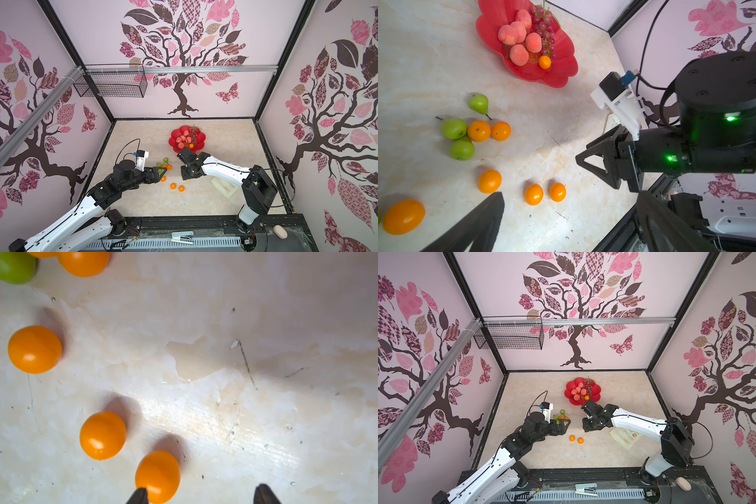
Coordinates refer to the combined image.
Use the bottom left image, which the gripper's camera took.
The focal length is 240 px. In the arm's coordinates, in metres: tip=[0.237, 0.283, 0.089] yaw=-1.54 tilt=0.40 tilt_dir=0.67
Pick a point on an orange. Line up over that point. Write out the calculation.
Orange: at (157, 476)
Where the gripper would land: (226, 421)
Offset right in the image ~ -0.044 m
Offset up in the image ~ -0.032 m
Image right, in the arm's axes = (cos(yaw), sin(yaw)) = (cos(-1.54), sin(-1.54)) = (0.031, -1.000)
Image up, in the arm's axes = (-sin(yaw), cos(yaw)) = (1.000, 0.031)
Move = offset right * image right + offset up * image up = -0.044 * (0.031, -1.000) + (-0.032) * (1.000, 0.031) = (-0.033, 0.043) m
Goal = tip + move = (0.237, 0.283) + (-0.033, 0.043) = (0.204, 0.326) m
Length of the move = sqrt((-0.033)**2 + 0.043**2) = 0.054 m
Already lined up (within 0.02 m)? 0.054 >= 0.02, so no
